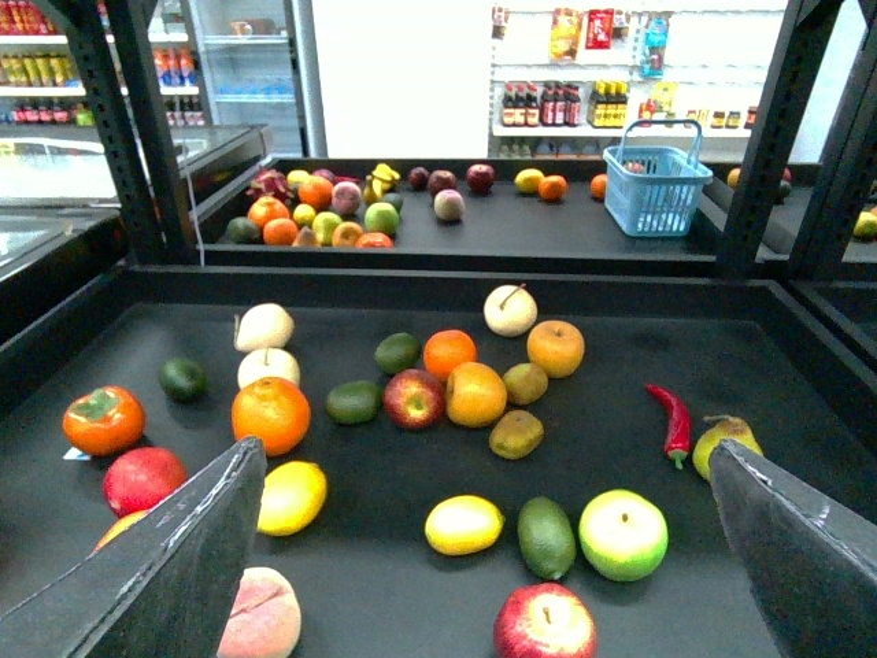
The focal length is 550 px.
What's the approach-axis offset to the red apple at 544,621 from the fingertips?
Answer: Close to 18.1 centimetres.
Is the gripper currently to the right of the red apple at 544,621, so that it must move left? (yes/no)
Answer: No.
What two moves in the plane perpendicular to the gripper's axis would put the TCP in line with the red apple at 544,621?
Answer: You'd move 7.5 centimetres to the right and 33.9 centimetres down.
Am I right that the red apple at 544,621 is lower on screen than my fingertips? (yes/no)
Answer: Yes.
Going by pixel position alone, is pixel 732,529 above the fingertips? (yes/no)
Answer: No.
